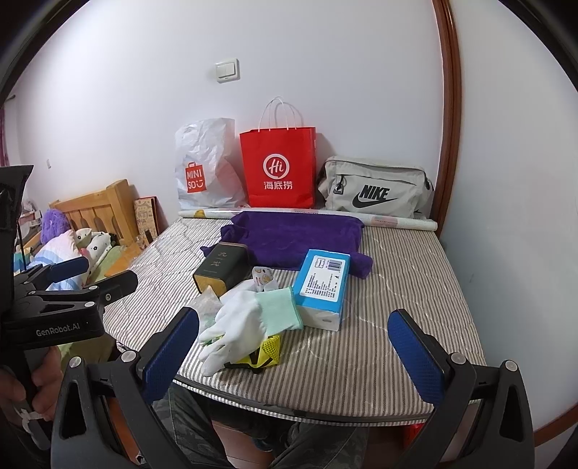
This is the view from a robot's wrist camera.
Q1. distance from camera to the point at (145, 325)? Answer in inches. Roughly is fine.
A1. 15 in

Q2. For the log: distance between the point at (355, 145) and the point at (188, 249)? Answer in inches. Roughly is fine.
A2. 25 in

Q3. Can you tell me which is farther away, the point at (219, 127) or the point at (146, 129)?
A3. The point at (146, 129)

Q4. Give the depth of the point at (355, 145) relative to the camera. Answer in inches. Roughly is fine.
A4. 28 in

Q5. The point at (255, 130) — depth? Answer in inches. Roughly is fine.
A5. 26 in

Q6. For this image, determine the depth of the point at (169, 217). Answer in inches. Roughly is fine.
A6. 39 in

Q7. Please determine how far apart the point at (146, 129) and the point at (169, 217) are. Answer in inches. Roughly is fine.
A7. 18 in

